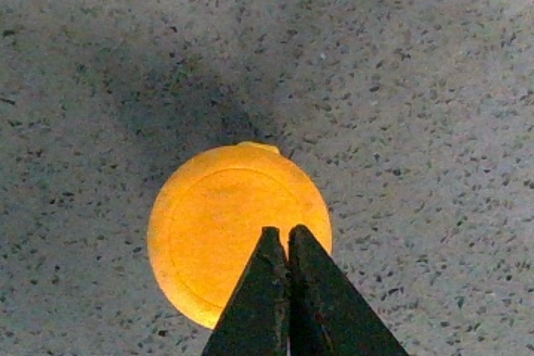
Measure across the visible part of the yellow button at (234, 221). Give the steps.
Physical size: about 3.6 cm
Opposite edges: (154, 273), (306, 176)
Size in the image = sqrt((306 - 154)^2 + (273 - 176)^2) = 180 px
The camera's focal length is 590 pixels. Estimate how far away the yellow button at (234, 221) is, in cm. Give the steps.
Distance from the camera = focal length * physical size / size in the image = 590 * 3.6 / 180 = 11.8 cm
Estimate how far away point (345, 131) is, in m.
0.192
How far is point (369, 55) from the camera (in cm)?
19.6
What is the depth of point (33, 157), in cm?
19.1
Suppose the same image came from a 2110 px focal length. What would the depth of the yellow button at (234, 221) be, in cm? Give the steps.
Distance from the camera = focal length * physical size / size in the image = 2110 * 3.6 / 180 = 42.2 cm
